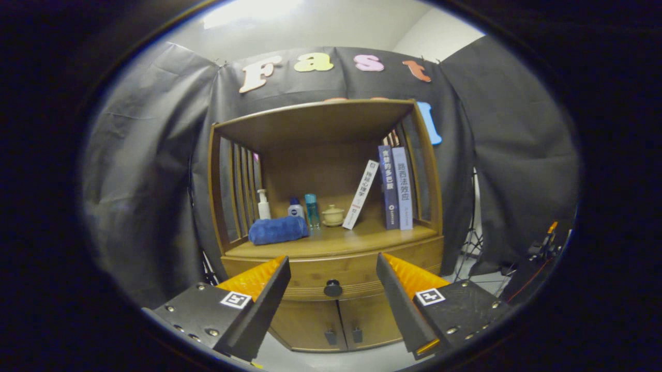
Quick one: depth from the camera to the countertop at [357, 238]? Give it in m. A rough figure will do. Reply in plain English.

The distance between the lens and the countertop at [357, 238] is 0.43 meters.

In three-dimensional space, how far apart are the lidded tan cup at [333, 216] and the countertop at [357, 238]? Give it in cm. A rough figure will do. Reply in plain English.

The distance from the lidded tan cup at [333, 216] to the countertop at [357, 238] is 18 centimeters.

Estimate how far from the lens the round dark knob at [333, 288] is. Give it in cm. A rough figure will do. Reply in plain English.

Along the camera's viewing axis, the round dark knob at [333, 288] is 32 centimeters out.

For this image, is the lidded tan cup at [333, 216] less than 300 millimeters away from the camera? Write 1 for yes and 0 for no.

0

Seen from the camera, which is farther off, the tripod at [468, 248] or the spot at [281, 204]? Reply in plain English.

Between the tripod at [468, 248] and the spot at [281, 204], the one lying at greater depth is the tripod at [468, 248].

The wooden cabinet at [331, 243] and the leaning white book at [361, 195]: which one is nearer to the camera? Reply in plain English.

The nearer to the camera, of the wooden cabinet at [331, 243] and the leaning white book at [361, 195], is the wooden cabinet.

